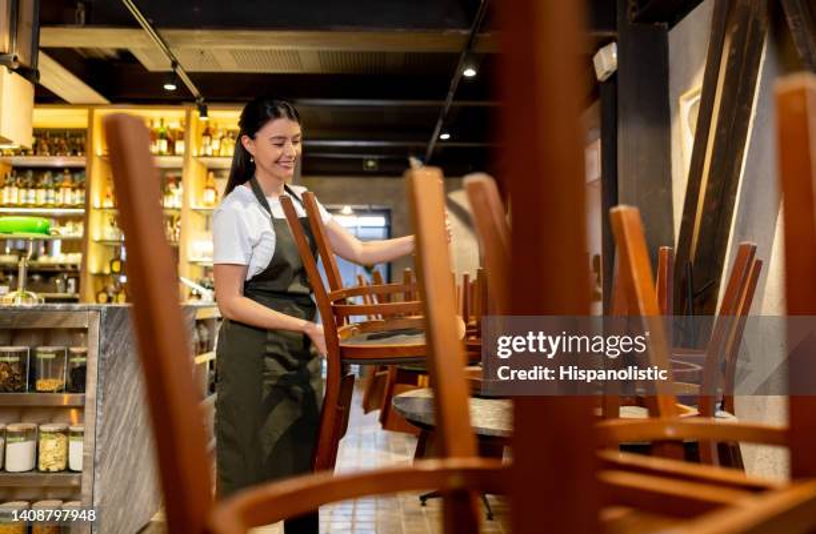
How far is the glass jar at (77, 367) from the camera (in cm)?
278.3
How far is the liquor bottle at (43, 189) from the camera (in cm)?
696.5
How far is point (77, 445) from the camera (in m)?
2.750
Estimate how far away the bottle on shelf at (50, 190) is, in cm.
698.4
